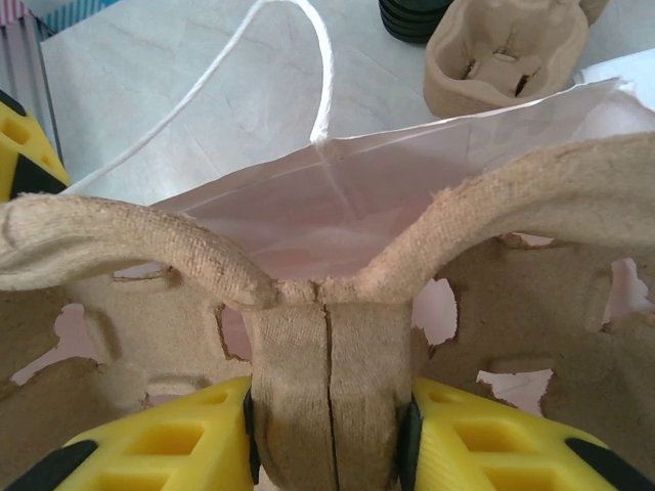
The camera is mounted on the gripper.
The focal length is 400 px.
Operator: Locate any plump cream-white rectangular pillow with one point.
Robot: Not in view
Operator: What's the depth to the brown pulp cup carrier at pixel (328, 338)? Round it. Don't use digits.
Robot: Seven centimetres
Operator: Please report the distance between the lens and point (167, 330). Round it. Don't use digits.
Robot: Ten centimetres
